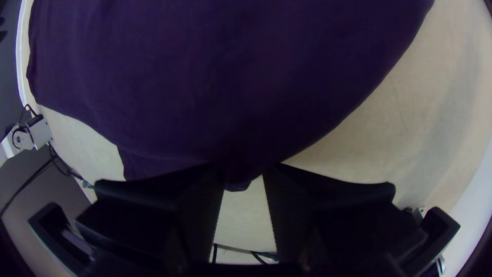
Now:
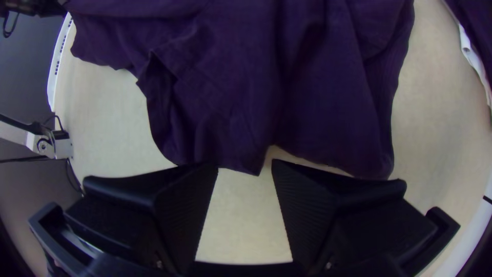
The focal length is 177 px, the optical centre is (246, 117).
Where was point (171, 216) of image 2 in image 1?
on the gripper
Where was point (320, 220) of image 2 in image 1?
on the gripper
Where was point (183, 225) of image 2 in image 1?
on the gripper
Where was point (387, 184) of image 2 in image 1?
on the gripper
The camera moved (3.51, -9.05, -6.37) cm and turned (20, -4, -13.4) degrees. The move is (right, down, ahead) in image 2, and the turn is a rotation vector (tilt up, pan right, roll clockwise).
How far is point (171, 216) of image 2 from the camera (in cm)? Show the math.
In image 1: it moves with the camera, so can't triangulate
Depth by eye ≈ 4.9 cm
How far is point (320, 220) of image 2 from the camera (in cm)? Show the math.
In image 1: it moves with the camera, so can't triangulate
Depth by eye ≈ 4.8 cm
